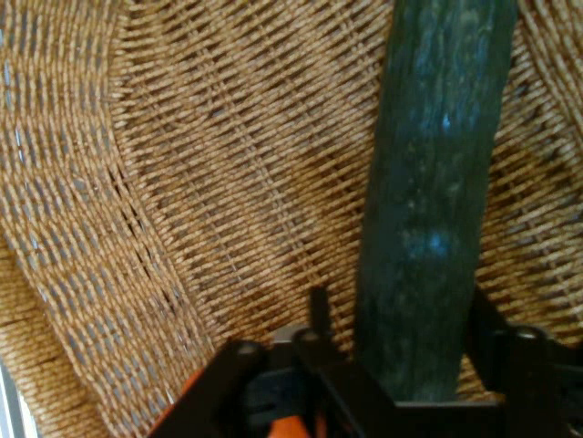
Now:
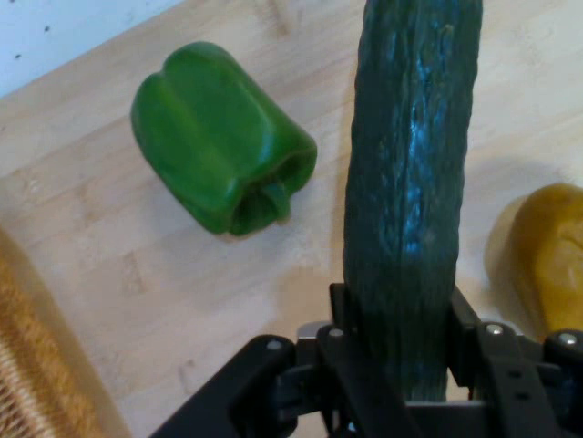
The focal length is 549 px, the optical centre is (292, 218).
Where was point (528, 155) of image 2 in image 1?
out of view
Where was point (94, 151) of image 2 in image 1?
out of view
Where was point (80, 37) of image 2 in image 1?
out of view
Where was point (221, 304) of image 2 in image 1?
out of view
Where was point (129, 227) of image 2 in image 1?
out of view
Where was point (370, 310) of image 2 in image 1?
moved
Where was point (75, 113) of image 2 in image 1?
out of view
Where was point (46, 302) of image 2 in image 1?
out of view
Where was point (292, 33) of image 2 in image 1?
out of view
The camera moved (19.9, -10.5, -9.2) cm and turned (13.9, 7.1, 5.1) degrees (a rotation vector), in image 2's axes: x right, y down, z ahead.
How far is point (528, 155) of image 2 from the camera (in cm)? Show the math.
Same point in image 1: out of view, so can't triangulate
Depth by eye ~ 26.3 cm
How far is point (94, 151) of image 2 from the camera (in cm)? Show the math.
Same point in image 1: out of view, so can't triangulate
Depth by eye ~ 31.4 cm
